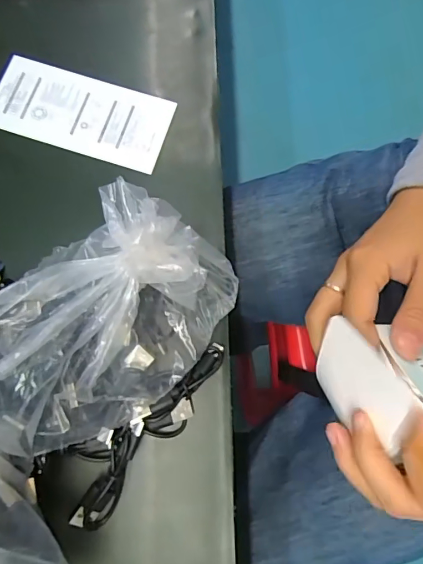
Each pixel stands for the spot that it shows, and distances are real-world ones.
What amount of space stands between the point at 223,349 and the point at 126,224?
3.89 inches

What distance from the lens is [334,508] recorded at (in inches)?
17.16

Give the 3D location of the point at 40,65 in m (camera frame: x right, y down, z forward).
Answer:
(-0.119, -0.150, 0.296)

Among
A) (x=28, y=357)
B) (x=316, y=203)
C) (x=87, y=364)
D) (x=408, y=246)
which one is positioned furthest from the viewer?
(x=316, y=203)

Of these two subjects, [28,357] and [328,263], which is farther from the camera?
[328,263]

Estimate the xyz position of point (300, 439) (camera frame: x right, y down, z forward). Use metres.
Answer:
(0.095, 0.166, 0.488)

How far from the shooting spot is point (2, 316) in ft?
0.634

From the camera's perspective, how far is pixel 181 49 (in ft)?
0.989

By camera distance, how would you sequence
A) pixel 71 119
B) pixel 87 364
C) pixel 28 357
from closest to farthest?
pixel 28 357 → pixel 87 364 → pixel 71 119

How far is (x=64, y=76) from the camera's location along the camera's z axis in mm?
296

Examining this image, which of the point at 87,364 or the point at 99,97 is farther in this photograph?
the point at 99,97

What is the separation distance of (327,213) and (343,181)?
0.036 m

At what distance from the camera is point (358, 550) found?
0.432m

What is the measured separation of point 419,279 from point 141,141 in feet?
0.633

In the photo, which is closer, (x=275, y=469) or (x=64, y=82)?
(x=64, y=82)

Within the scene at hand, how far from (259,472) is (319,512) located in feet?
0.255

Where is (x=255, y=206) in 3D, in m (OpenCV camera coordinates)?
(0.044, -0.076, 0.436)

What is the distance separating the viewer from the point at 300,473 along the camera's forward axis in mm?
469

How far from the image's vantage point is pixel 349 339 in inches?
9.23

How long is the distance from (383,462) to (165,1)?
1.072 ft

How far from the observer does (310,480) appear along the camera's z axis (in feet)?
1.502

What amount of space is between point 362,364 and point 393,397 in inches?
0.87

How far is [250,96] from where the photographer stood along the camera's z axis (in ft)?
6.232
